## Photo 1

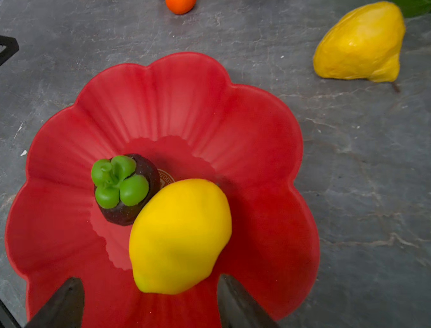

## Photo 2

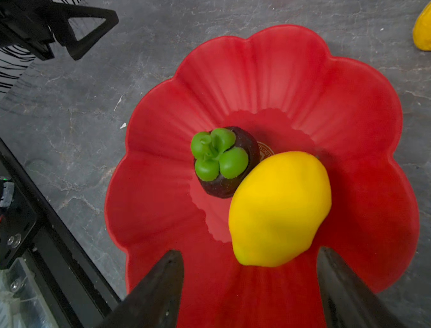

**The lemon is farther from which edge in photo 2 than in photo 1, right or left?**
Left.

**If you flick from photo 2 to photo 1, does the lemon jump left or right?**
Left.

